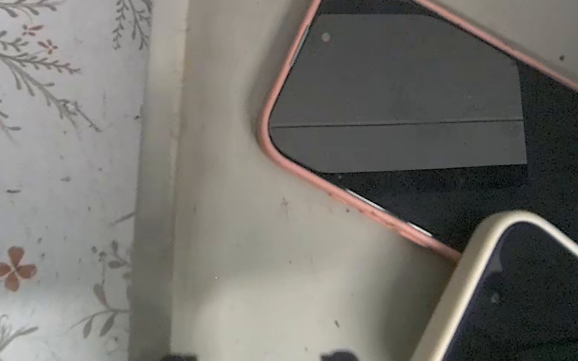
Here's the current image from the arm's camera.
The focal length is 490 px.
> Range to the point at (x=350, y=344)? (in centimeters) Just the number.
17.2
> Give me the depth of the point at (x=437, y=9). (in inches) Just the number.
6.7
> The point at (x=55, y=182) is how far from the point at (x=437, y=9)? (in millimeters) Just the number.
141
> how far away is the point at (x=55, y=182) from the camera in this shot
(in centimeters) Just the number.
15.9
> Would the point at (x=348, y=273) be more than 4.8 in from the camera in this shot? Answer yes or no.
yes
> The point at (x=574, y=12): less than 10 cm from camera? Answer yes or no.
no
